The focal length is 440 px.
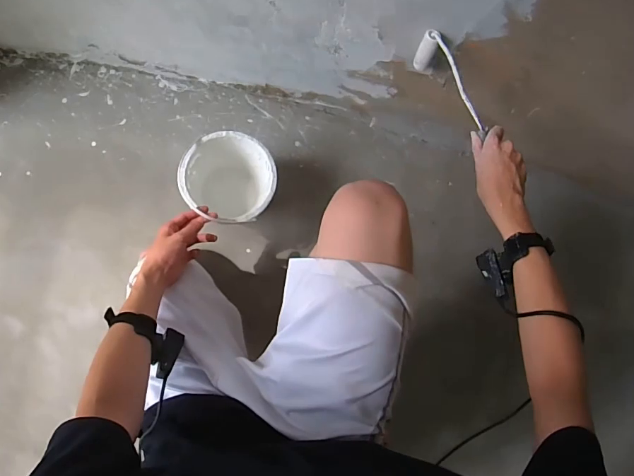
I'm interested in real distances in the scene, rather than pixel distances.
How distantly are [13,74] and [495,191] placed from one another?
112.9 centimetres

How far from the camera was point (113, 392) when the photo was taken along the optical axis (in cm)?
41.8

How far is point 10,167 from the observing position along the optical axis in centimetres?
83.0

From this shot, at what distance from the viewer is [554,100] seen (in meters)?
0.780

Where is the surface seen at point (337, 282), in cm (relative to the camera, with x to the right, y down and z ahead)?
(2.4, 4.9, 48.3)

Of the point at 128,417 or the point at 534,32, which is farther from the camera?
the point at 534,32

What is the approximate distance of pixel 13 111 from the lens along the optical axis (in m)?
0.853

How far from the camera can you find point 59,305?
2.653 feet

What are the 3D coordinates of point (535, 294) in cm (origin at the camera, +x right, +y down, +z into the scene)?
(28.0, 7.6, 49.9)

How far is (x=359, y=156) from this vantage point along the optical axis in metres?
1.050

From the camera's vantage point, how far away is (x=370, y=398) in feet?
1.675

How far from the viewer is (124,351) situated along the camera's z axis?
0.477 m

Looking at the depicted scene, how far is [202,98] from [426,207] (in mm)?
611

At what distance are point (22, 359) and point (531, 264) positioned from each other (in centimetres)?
97.2

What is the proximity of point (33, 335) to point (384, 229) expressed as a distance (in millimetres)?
777

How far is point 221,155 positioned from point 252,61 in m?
0.212

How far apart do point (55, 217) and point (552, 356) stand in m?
0.964

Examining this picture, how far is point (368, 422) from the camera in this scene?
0.512 m

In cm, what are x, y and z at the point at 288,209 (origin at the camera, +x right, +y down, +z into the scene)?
(-6.6, -6.6, 99.5)
